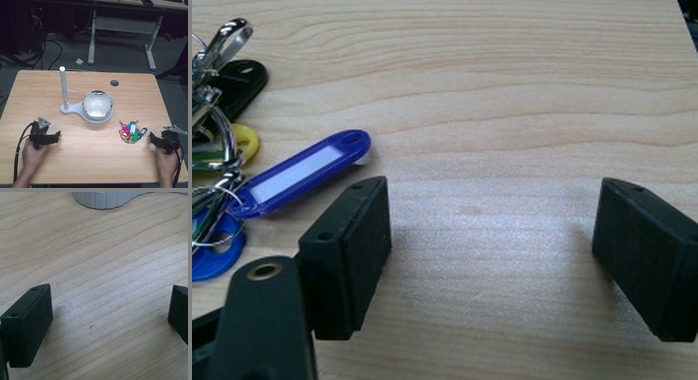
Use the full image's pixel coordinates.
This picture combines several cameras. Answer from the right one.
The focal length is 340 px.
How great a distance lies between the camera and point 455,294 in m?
0.102

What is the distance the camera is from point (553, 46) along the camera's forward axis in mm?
148

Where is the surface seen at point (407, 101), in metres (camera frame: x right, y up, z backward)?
(-0.014, 0.034, -0.136)

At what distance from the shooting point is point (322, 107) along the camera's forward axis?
13.7 cm

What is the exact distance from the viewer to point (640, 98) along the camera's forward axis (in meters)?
0.133

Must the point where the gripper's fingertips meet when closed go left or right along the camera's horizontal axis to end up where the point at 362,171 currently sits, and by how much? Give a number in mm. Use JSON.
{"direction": "left", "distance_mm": 44}

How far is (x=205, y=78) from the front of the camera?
0.116 m

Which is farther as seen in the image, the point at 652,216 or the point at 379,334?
the point at 379,334

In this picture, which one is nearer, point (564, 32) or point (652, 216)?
point (652, 216)

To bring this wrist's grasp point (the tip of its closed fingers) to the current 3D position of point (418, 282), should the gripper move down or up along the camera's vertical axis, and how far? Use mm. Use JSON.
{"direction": "down", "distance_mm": 21}

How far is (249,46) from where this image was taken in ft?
0.508

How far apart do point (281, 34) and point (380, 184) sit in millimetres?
113

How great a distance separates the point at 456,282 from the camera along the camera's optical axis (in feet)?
0.338

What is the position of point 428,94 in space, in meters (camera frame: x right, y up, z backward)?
(-0.006, 0.038, -0.138)

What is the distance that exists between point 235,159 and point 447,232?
0.071 metres

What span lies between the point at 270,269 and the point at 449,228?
56 mm

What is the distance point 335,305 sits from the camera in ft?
0.222

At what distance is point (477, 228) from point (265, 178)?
0.069m

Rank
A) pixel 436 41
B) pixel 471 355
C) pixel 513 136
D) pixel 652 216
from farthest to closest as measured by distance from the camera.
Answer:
pixel 436 41, pixel 513 136, pixel 471 355, pixel 652 216

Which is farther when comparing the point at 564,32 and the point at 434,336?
the point at 564,32

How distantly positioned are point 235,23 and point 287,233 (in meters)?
0.071

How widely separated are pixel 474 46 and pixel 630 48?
69 millimetres

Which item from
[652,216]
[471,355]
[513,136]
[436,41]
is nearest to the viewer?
[652,216]

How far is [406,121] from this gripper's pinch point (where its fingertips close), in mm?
49

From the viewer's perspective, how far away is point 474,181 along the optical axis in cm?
11.8

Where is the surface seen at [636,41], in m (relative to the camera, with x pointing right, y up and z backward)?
(0.086, 0.066, -0.148)

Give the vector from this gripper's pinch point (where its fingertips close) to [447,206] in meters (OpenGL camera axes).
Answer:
(-0.015, 0.001, -0.003)
